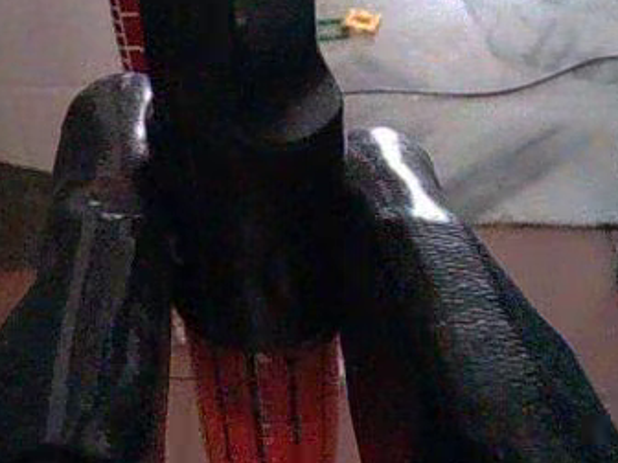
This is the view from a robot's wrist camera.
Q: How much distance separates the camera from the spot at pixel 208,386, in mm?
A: 106 millimeters from the camera.
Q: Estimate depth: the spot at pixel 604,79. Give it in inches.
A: The spot at pixel 604,79 sits about 54.8 inches away.
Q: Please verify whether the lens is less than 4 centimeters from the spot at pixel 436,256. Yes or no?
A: No.
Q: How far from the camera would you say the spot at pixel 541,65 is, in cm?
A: It's 142.8 centimeters away.
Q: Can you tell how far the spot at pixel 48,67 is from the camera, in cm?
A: It's about 98.1 centimeters away.
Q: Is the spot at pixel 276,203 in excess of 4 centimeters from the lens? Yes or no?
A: Yes.
